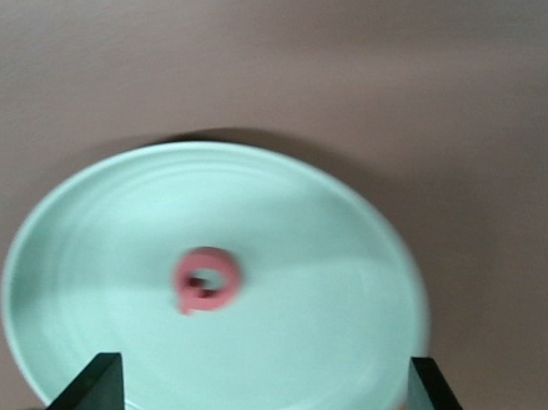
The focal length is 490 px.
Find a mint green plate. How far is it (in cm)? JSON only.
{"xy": [261, 386], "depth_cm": 27.2}
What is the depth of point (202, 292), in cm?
24.3
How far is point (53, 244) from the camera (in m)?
0.23
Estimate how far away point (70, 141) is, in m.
0.22
